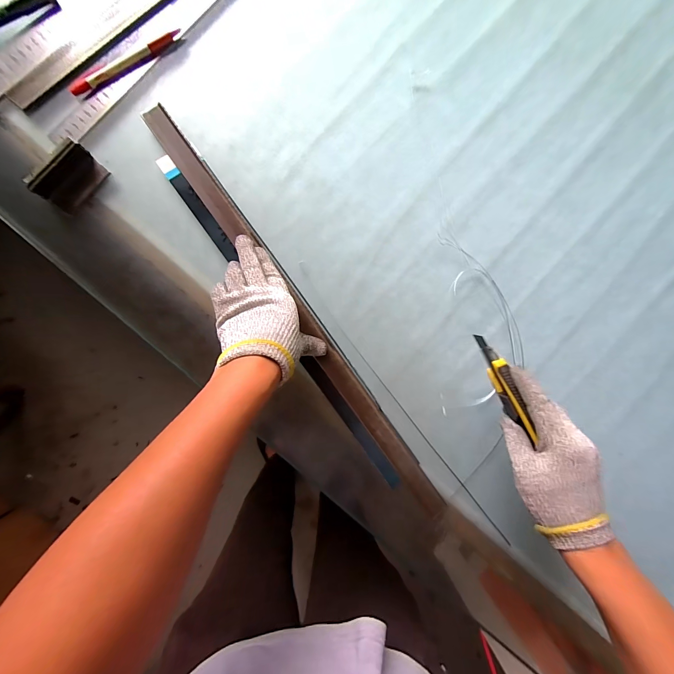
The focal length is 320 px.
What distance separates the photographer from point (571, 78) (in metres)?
0.43

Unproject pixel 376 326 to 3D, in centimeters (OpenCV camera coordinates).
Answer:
(5.0, -1.4, 40.9)

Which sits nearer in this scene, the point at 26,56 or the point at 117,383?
the point at 26,56

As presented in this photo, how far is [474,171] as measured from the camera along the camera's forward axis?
1.386 ft

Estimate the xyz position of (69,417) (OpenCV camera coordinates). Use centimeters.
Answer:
(-89.5, 26.8, 107.4)

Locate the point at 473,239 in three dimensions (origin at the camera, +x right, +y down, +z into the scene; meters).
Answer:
(0.177, -0.126, 0.415)

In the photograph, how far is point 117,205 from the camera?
0.37 m

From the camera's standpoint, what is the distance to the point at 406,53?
0.42 m

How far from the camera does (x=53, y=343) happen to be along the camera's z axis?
3.297 ft

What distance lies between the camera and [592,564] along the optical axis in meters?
0.27

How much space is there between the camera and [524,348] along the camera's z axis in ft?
1.38

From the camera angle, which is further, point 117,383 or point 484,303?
point 117,383

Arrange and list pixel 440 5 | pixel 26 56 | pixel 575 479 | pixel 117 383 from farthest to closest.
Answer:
pixel 117 383 > pixel 440 5 > pixel 26 56 > pixel 575 479

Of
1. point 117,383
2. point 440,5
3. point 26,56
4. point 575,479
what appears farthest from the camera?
point 117,383

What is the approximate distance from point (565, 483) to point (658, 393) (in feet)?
0.95

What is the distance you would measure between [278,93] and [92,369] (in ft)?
3.60

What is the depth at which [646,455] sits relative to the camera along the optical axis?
444mm

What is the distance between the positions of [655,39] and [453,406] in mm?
573

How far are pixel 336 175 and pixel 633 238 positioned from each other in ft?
1.36

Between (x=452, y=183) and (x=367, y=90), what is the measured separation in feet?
0.52

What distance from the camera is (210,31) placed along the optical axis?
38.5 centimetres

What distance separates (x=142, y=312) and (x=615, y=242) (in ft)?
2.02

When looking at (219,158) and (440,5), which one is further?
(440,5)
